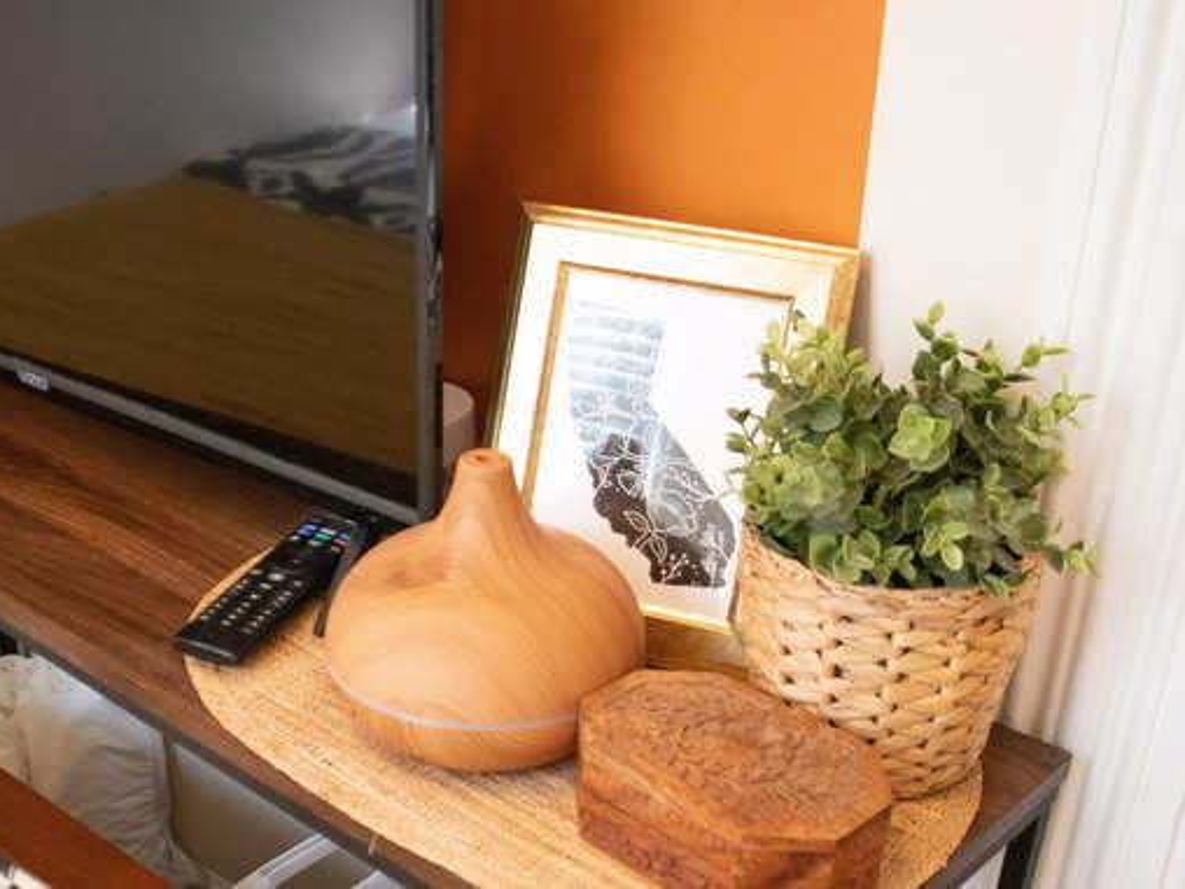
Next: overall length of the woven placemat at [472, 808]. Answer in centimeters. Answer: 38.6 centimeters, roughly.
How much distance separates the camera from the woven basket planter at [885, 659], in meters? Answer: 0.976 meters from the camera.
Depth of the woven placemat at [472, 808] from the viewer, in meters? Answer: 1.019 meters.
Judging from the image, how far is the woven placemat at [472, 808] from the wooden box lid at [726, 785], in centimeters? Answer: I'd say 14.5 centimeters.
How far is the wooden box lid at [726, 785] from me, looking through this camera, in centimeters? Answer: 94.1 centimeters or so.
